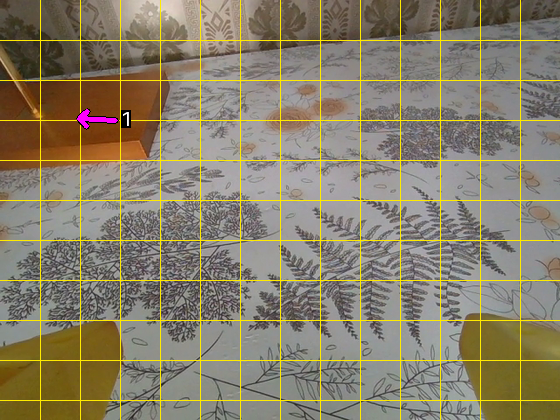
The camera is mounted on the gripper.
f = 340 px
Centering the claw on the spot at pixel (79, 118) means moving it 0.177 meters to the left and 0.017 meters up.
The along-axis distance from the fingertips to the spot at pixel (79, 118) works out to 0.224 meters.
